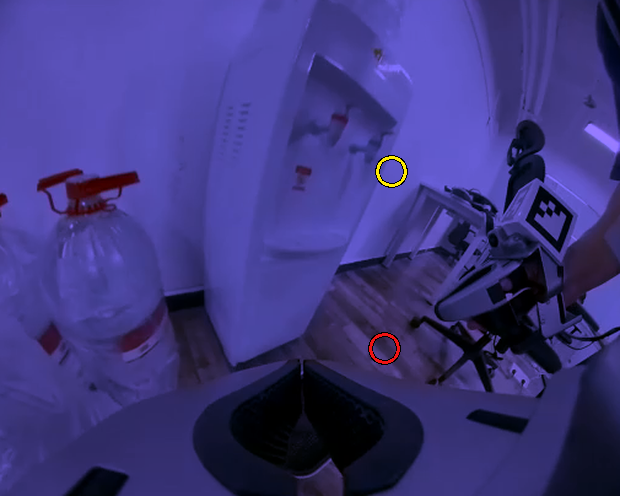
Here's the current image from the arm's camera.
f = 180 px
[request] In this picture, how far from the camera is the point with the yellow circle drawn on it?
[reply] 95.3 cm
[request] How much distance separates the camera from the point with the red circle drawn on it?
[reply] 76.4 cm
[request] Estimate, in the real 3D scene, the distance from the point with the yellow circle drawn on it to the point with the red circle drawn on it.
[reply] 91.6 cm
